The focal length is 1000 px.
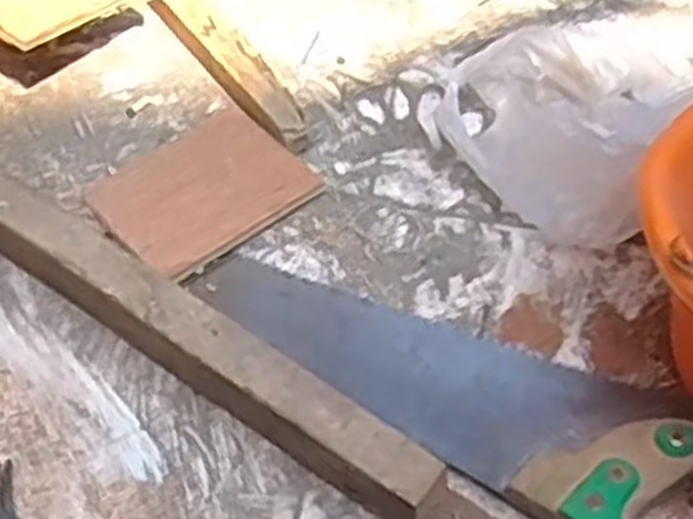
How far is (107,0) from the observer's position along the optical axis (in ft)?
2.709

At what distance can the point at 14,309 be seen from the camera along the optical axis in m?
0.733

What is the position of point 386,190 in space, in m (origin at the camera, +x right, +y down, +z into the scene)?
(0.032, -0.056, 0.816)

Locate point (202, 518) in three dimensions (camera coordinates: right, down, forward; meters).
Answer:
(-0.091, 0.161, 0.641)

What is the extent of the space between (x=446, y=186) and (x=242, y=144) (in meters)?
0.173

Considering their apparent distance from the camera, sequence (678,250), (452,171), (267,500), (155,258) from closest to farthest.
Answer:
(678,250) < (267,500) < (155,258) < (452,171)

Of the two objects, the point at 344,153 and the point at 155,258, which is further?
the point at 344,153

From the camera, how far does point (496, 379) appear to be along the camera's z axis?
70.0cm

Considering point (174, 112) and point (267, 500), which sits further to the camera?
point (174, 112)

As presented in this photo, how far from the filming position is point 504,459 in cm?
65.0

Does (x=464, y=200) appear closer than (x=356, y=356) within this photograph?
No

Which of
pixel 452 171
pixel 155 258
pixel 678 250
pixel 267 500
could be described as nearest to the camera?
pixel 678 250

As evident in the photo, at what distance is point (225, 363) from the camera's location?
2.089ft

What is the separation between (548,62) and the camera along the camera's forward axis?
852 mm

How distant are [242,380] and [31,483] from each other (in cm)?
15.6

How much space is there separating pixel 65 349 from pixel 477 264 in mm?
311

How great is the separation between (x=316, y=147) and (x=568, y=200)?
213mm

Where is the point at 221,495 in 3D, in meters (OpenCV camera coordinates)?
(-0.080, 0.150, 0.652)

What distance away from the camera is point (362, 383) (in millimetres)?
678

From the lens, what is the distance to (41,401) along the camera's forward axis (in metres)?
0.688

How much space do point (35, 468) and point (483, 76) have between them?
482 mm

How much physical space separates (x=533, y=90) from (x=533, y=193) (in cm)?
12.3

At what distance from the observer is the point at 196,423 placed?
0.681 meters
